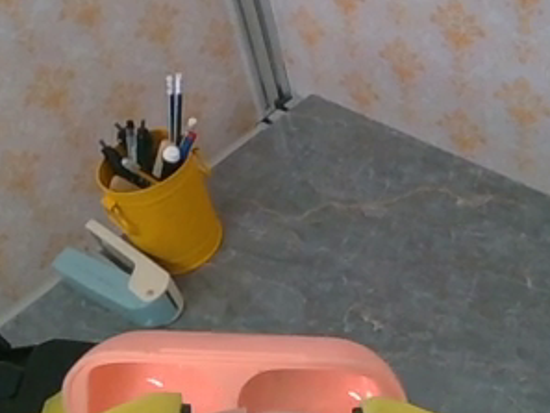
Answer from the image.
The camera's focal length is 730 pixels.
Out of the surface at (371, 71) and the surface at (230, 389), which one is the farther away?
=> the surface at (371, 71)
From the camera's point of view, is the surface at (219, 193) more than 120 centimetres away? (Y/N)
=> N
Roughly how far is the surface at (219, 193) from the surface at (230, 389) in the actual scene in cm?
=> 68.1 centimetres
